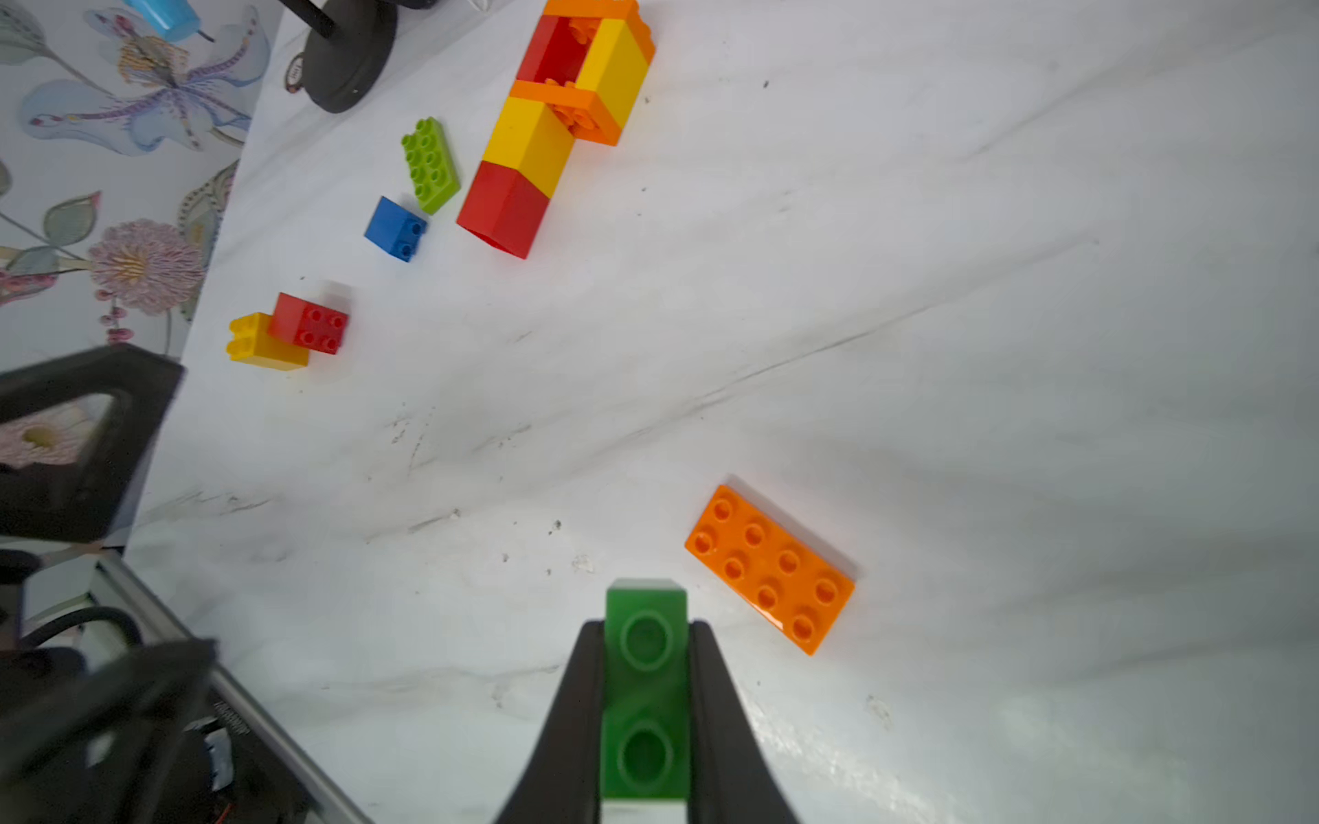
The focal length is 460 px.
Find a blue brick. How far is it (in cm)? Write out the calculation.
Location: (396, 227)
Opposite edges: (372, 216), (417, 243)
Span in pixels = sqrt((417 - 372)^2 + (243 - 216)^2) = 52 px
Actual span: about 3.6 cm
Distance = focal length * actual span / span in pixels = 460 * 3.6 / 52 = 31.8 cm
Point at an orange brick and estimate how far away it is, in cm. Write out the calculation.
Location: (794, 588)
Opposite edges: (744, 598), (792, 536)
Span in pixels = sqrt((792 - 744)^2 + (598 - 536)^2) = 78 px
Actual span: about 3.2 cm
Distance = focal length * actual span / span in pixels = 460 * 3.2 / 78 = 18.9 cm
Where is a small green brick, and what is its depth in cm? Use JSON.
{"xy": [437, 184], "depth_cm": 32.1}
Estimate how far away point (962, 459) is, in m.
0.176
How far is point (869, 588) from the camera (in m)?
0.182
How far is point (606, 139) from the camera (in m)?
0.268
